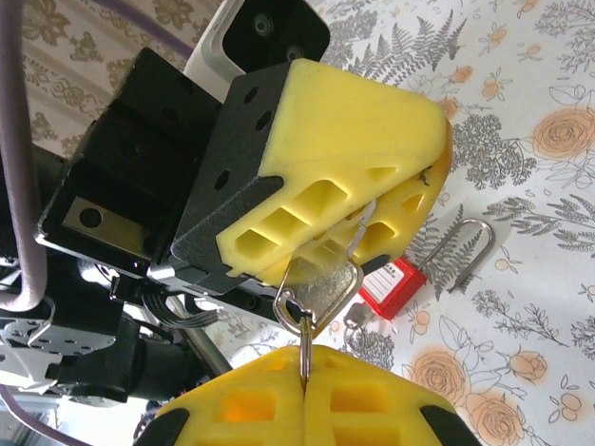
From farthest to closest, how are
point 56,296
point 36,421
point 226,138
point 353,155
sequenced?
point 36,421
point 56,296
point 226,138
point 353,155

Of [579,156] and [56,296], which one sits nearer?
[56,296]

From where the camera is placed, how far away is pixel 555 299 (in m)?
0.223

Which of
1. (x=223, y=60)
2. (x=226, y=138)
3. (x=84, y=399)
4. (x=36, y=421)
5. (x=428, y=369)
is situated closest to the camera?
(x=226, y=138)

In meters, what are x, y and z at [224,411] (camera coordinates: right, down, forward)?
(-0.014, 0.035, 0.070)

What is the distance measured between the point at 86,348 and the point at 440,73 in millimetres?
370

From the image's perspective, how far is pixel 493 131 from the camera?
0.972 ft

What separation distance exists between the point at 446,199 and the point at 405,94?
0.790 ft

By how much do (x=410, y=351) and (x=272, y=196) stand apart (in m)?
0.232

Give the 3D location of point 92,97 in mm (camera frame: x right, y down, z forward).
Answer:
(-325, -199, 586)

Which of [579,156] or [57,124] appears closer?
[579,156]

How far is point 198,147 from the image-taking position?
0.407ft

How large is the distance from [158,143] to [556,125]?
0.278 m

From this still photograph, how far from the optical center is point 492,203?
0.274m

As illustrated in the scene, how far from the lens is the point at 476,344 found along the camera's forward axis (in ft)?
0.797

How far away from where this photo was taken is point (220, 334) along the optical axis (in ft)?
1.410

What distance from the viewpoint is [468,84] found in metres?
0.332

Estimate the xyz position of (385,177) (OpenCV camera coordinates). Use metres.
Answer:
(0.019, -0.010, 0.080)

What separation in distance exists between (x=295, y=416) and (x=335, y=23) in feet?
1.893

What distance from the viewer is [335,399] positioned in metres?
0.071

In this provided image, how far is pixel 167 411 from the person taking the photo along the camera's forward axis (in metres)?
0.064

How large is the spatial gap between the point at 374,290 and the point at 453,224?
81mm

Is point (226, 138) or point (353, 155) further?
point (226, 138)
